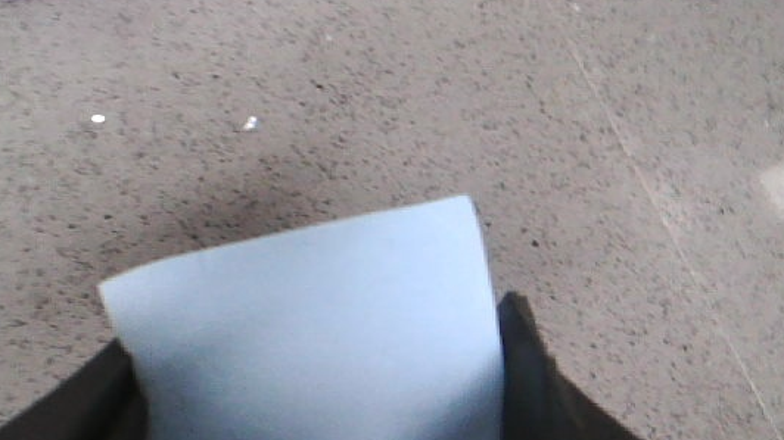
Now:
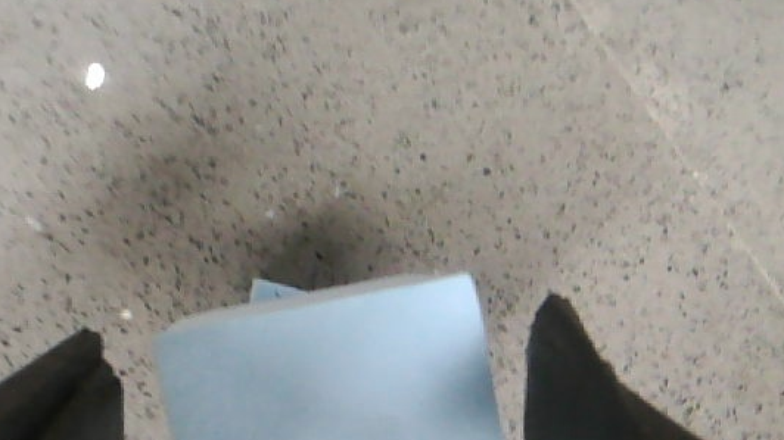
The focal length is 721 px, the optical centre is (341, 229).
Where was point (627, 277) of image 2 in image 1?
[632, 343]
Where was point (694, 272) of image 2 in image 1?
[684, 348]
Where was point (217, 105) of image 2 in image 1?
[341, 159]
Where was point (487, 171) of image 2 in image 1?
[536, 243]
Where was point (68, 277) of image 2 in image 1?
hidden
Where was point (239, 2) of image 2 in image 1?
[369, 86]
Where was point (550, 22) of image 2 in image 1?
[596, 140]
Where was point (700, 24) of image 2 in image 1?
[707, 160]
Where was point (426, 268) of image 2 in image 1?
hidden
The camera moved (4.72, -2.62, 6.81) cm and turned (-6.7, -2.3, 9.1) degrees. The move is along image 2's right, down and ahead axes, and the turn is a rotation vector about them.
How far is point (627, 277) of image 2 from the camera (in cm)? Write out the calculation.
In image 1: (632, 343)
Lens distortion: small
Corrected for the turn = (632, 343) rotated by (6.7, 2.3, -9.1) degrees = (672, 209)
Parallax in y = 209 - 277 = -68 px
Pixels from centre = 209 - 229 = -20 px
Depth = (focal length * move down - pixels from centre * move ahead) / parallax = (721 * (-2.62) - (-20) * 6.81) / (-68) = (-1889.02 - (-136.2)) / (-68) = -1752.82 / (-68) = 25.8 cm
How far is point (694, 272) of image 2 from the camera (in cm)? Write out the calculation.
In image 1: (684, 348)
Lens distortion: small
Corrected for the turn = (684, 348) rotated by (6.7, 2.3, -9.1) degrees = (725, 206)
Parallax in y = 206 - 272 = -66 px
Pixels from centre = 206 - 229 = -23 px
Depth = (focal length * move down - pixels from centre * move ahead) / parallax = (721 * (-2.62) - (-23) * 6.81) / (-66) = (-1889.02 - (-156.63)) / (-66) = -1732.39 / (-66) = 26.2 cm
